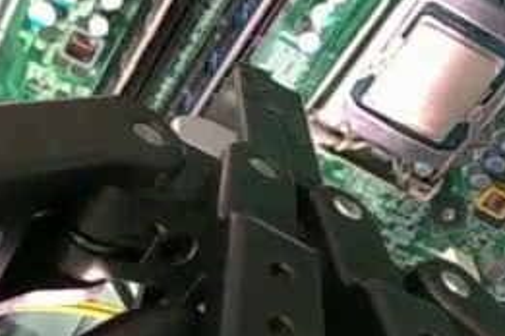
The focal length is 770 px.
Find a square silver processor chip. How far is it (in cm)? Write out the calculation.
Pixel: (440, 74)
Edges: (402, 127), (462, 37)
Span in pixels = √((462 − 402)² + (127 − 37)²) = 108 px
Real span ≈ 3.2 cm
Depth = focal length × real span ÷ span in pixels = 770 × 3.2 ÷ 108 = 22.8 cm
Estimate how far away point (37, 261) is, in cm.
11.1
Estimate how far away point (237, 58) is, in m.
0.228
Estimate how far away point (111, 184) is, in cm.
11.2
